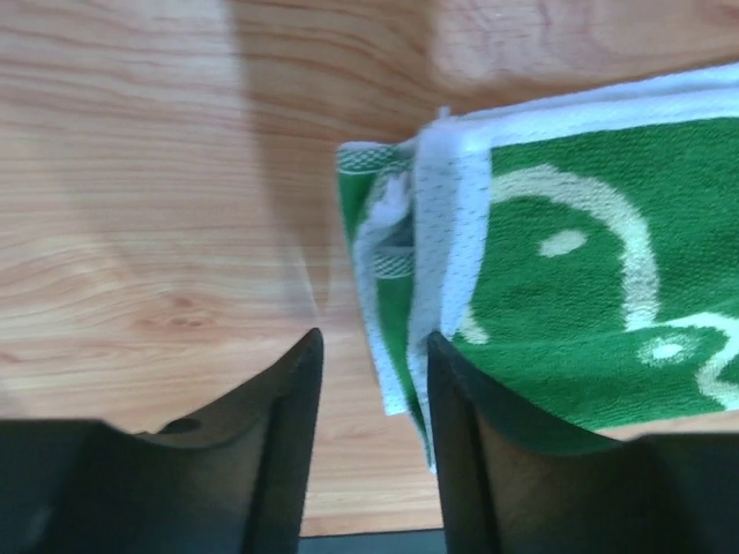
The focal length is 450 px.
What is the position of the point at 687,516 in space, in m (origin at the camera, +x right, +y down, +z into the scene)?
(0.021, 0.016, 0.030)

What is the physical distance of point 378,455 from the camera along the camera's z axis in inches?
9.54

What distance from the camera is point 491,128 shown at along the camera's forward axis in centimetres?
9.5

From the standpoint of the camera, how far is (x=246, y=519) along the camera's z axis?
0.205ft

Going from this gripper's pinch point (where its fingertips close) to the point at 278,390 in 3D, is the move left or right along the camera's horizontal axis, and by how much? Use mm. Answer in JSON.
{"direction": "left", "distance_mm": 19}

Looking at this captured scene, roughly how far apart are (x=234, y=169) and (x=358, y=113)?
1.35 inches

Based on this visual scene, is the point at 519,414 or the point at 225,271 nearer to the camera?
the point at 519,414

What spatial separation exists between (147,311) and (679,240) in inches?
6.36

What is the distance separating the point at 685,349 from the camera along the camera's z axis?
150 mm

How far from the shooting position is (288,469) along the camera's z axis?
0.088 m

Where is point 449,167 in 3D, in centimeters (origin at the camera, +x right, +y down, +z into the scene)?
(1.6, -2.4, 9.7)

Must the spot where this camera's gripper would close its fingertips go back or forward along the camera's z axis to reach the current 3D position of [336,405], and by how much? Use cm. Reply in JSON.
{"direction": "forward", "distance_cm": 5.3}

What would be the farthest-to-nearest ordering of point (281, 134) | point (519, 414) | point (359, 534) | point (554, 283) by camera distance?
point (359, 534) > point (554, 283) > point (281, 134) > point (519, 414)

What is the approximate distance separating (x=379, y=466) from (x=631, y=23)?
23.3 cm

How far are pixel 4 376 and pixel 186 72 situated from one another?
6.15 inches

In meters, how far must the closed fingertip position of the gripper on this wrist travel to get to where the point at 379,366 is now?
0.014

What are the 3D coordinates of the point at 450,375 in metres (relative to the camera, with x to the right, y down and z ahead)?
(0.017, 0.022, 0.104)

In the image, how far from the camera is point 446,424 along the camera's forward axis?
0.101 m

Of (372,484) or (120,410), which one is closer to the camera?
(120,410)

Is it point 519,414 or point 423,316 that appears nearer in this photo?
point 519,414

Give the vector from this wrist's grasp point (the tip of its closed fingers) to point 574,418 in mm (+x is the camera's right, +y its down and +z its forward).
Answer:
(74, 30, 16)

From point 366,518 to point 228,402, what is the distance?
0.281 meters

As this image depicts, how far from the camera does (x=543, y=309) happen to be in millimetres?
133

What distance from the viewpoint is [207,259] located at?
0.134 meters

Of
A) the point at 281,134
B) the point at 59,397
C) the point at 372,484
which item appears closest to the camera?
the point at 281,134

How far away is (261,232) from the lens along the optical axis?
12.7 cm

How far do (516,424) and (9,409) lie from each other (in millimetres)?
219
